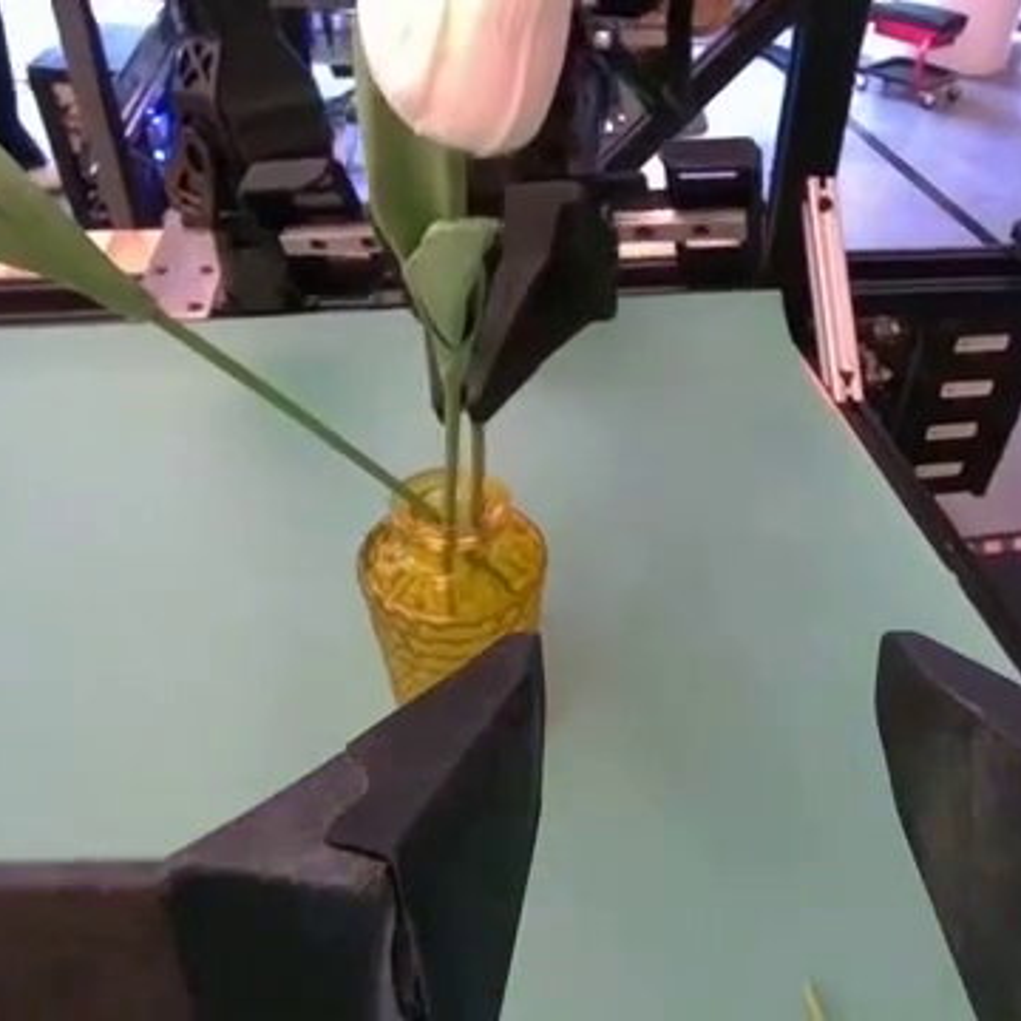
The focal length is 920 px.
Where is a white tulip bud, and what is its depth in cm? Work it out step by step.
Position in the image: (463, 72)
Edge pixels: (375, 79), (557, 79)
Span in pixels = 557 - 375 = 182 px
Actual span ~ 2.9 cm
Distance from the camera = focal length * actual span / span in pixels = 920 * 2.9 / 182 = 14.7 cm
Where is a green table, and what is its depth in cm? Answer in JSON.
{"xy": [26, 571], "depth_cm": 42.8}
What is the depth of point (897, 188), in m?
3.093
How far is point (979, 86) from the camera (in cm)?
405.5
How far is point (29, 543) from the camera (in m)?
0.441
